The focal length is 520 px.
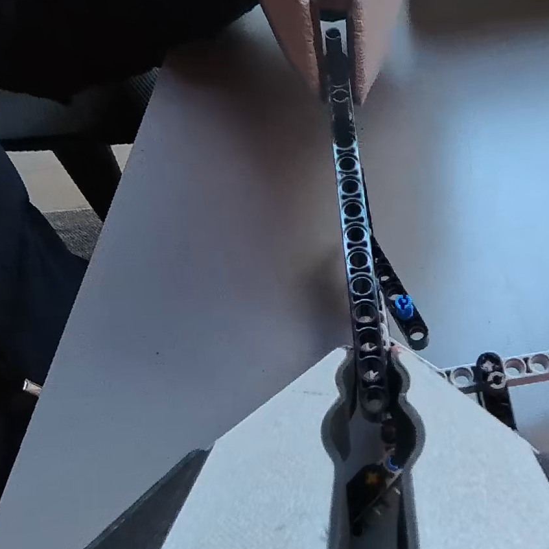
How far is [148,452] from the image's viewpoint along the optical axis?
0.208 meters

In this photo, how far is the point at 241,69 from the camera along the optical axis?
1.138 feet

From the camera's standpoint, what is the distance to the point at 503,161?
0.788 feet

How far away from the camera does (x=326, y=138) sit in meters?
0.288

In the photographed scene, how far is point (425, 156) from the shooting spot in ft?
0.847

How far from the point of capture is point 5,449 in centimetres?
30.7

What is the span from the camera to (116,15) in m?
0.382

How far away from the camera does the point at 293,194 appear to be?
0.271 meters
